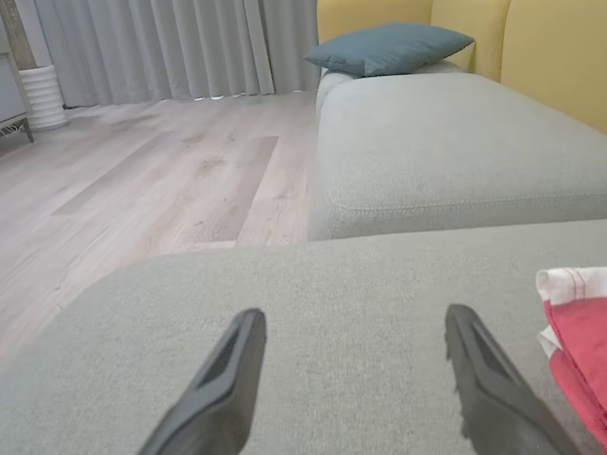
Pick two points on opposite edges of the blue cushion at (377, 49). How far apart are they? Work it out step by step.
True size: about 65.3 cm
Opposite edges: (305, 56), (472, 42)
Apparent size = sqrt((472 - 305)^2 + (56 - 42)^2) = 168 px
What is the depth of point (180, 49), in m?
3.406
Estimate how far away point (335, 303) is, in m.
0.363
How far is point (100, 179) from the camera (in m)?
1.936
